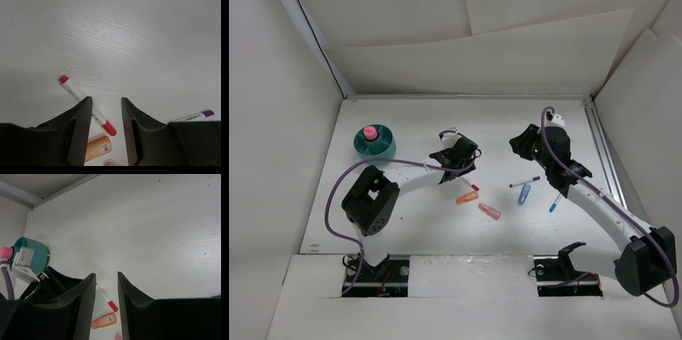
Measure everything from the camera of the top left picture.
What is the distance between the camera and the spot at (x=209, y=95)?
roughly 298 millimeters
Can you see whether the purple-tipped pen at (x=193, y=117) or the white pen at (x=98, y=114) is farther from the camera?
the purple-tipped pen
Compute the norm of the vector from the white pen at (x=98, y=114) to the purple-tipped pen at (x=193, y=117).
roughly 215 millimeters
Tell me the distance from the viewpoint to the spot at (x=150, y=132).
roughly 43 millimeters
